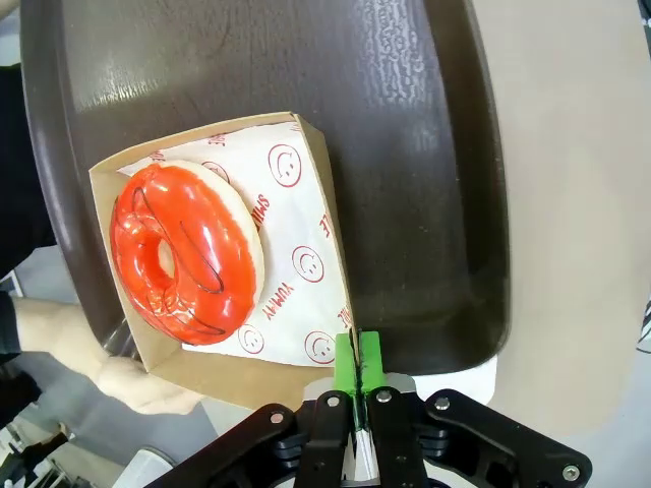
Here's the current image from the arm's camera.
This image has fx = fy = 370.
Input: does the spot at pixel x=515, y=138 sit further than 20 cm away from the lens
Yes or no?
Output: Yes.
Input: Along the viewing direction, how far away is the spot at pixel x=257, y=271, in cm?
Output: 15.2 cm.
Input: What distance separates the spot at pixel x=597, y=284 from the camera, in cm?
Output: 38.0 cm.
